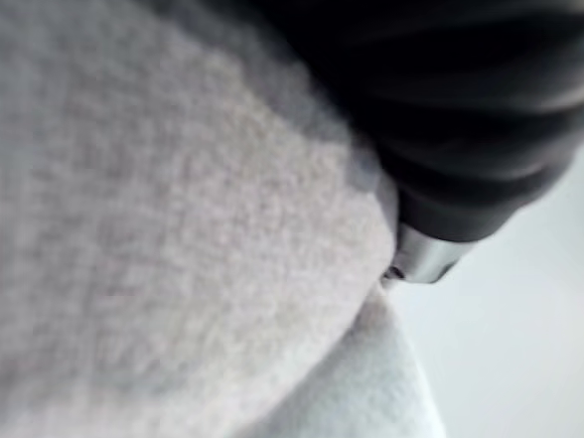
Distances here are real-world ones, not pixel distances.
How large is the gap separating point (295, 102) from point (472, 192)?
0.042 metres

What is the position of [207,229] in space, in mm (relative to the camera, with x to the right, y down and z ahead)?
(-16, 2, 56)

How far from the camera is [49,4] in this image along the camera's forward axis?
40 mm

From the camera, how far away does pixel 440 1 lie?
4.3cm

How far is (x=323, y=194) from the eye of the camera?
0.070 m

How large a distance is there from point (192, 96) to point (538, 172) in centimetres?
6.6

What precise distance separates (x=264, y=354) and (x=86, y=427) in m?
0.033

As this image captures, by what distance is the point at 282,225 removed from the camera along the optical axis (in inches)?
2.58

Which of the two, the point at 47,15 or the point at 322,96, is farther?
the point at 322,96

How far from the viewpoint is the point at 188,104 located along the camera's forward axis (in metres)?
0.052

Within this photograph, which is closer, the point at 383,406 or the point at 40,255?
the point at 40,255

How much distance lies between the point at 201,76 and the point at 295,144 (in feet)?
0.072

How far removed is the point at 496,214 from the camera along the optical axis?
66 millimetres

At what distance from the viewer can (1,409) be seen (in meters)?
0.041

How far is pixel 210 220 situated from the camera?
5.6 centimetres

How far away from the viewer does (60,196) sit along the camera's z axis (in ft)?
0.144

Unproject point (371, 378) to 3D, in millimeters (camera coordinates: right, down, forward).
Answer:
(21, 41, 76)

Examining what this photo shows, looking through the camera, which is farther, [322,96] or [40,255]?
[322,96]

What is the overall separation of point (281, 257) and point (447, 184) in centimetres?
3.9

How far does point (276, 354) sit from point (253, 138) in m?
0.048

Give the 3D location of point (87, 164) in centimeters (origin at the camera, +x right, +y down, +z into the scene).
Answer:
(-3.0, -0.8, 4.5)
